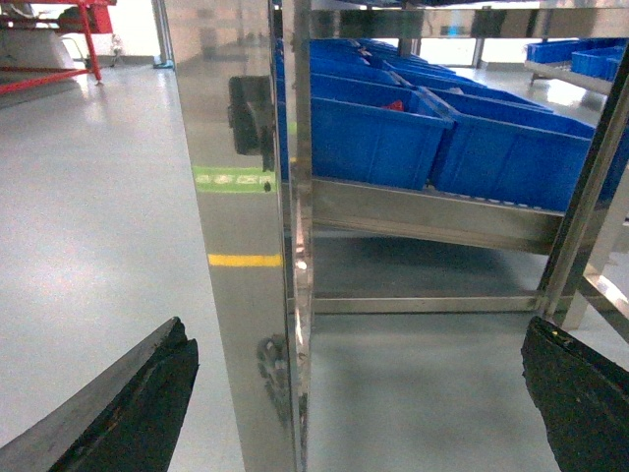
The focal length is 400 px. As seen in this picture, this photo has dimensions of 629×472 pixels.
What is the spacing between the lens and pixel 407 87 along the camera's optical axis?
1.166 metres

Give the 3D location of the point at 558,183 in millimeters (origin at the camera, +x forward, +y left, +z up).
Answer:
(889, -530, 139)

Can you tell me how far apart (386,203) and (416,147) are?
5.17 inches

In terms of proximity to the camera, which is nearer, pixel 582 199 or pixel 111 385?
pixel 111 385

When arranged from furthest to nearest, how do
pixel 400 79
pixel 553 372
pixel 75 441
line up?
pixel 400 79 > pixel 553 372 > pixel 75 441

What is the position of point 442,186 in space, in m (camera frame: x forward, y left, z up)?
(0.882, -0.266, 0.131)

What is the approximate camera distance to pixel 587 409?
3.10 inches

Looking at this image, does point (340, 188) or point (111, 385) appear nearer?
point (111, 385)

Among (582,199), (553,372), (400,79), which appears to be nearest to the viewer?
(553,372)

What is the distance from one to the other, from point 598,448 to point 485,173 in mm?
869

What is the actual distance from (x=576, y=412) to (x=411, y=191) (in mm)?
776

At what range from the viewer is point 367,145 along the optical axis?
32.24 inches

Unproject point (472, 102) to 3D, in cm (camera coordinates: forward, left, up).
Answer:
(110.7, -41.7, 39.9)

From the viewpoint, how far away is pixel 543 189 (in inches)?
35.30

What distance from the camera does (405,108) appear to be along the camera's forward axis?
3.519 ft

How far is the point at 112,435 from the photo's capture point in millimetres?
68

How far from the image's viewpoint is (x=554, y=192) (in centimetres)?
90.2

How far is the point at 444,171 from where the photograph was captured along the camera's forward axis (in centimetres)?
86.2

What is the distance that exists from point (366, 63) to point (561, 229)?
3.673 ft

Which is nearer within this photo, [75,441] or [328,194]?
[75,441]

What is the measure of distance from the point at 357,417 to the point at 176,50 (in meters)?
0.702

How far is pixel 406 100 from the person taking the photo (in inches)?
42.16
